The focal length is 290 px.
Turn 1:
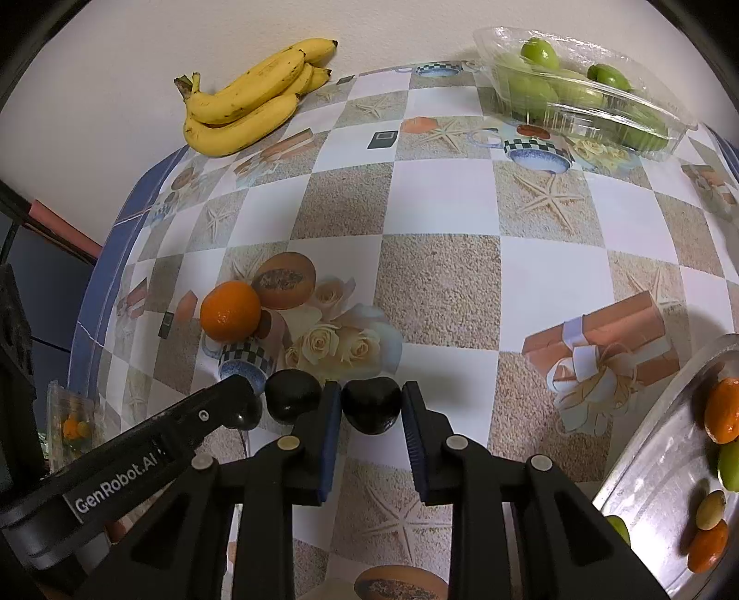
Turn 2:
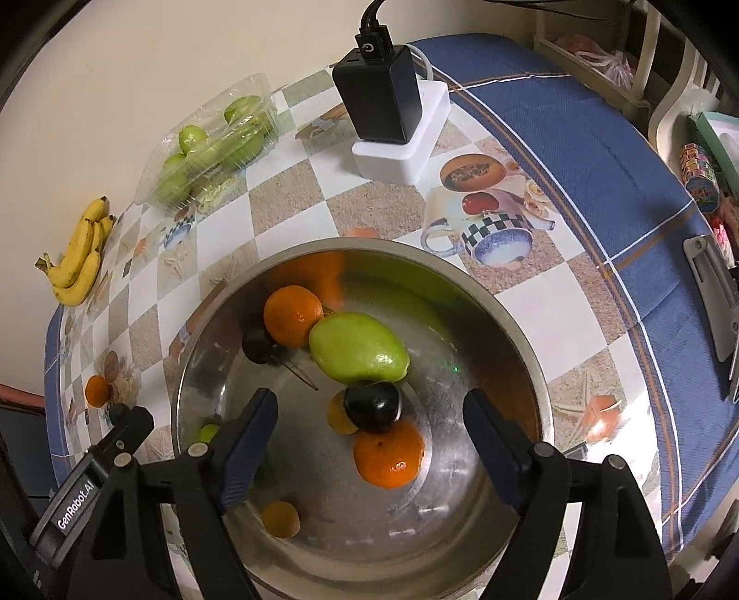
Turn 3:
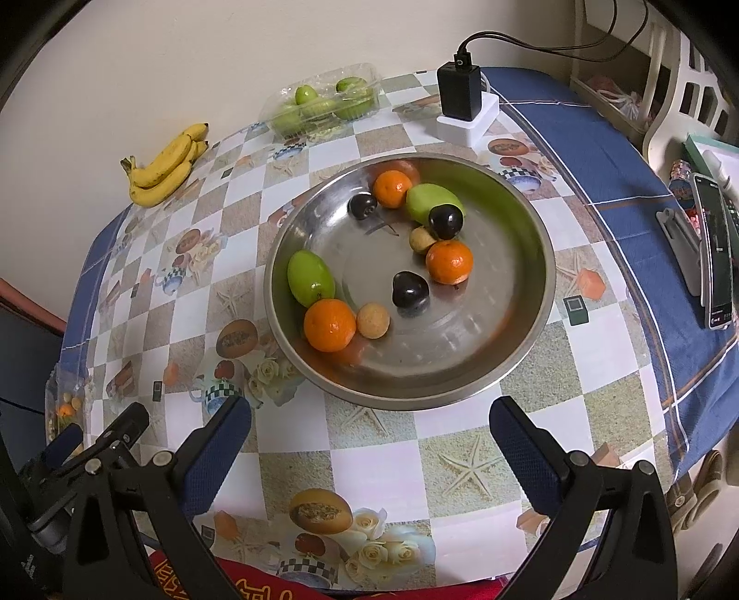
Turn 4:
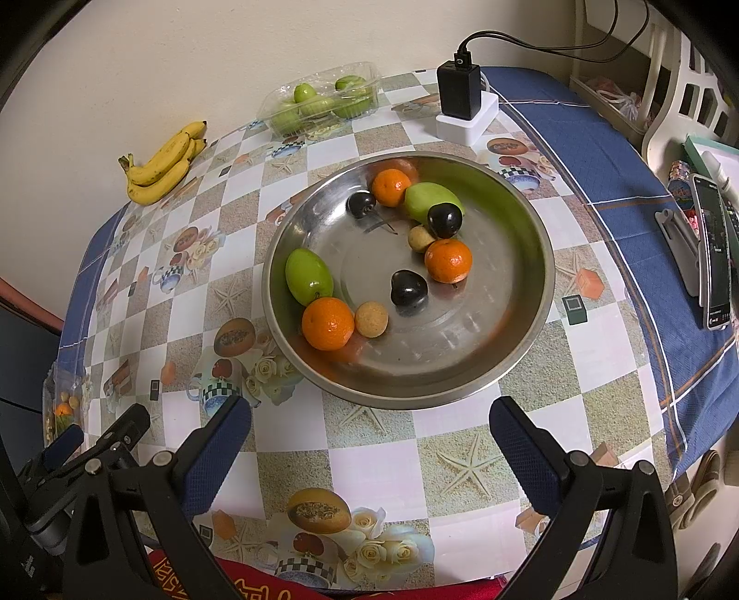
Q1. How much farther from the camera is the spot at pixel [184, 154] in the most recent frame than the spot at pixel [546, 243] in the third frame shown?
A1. 222 mm

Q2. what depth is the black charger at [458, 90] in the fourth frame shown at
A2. 219 mm

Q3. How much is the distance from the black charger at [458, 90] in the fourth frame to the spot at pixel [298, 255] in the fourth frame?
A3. 247 mm

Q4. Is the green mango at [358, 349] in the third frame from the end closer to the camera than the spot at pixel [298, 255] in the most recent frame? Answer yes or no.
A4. Yes

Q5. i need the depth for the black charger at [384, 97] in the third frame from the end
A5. 130 mm

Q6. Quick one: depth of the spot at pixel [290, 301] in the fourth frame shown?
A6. 232 mm

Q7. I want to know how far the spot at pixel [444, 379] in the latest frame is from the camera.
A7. 189 mm

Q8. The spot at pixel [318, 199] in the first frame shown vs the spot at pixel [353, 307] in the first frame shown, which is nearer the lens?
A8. The spot at pixel [353, 307] in the first frame shown

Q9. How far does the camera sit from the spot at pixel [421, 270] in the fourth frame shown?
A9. 232 mm

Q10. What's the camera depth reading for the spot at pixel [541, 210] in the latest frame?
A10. 226 mm

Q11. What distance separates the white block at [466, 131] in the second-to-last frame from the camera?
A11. 258 mm

